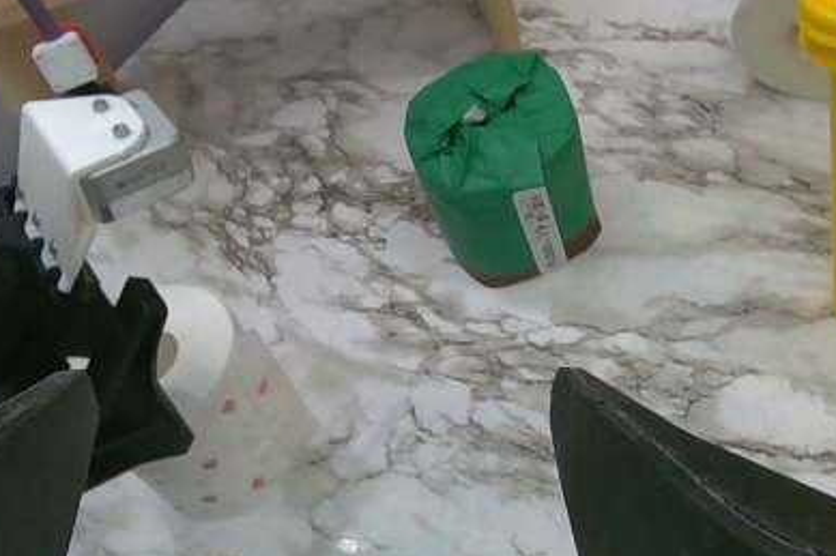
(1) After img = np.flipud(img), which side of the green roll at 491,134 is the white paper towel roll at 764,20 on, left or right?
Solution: right
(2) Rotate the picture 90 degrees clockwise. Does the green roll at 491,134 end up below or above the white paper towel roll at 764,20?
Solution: above
